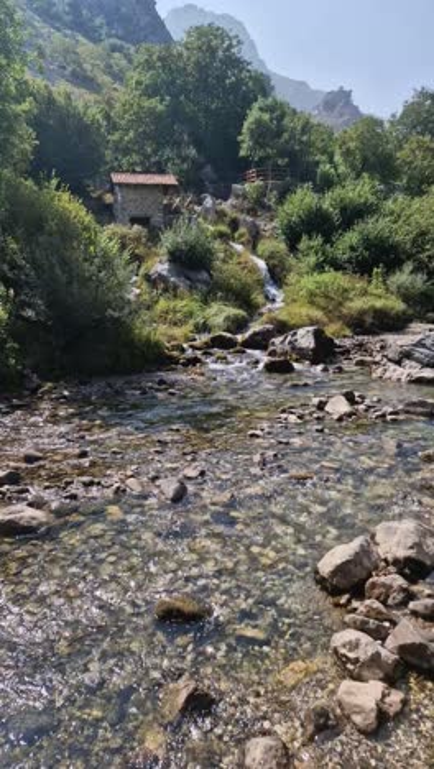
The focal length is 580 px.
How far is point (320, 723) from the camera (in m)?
4.625
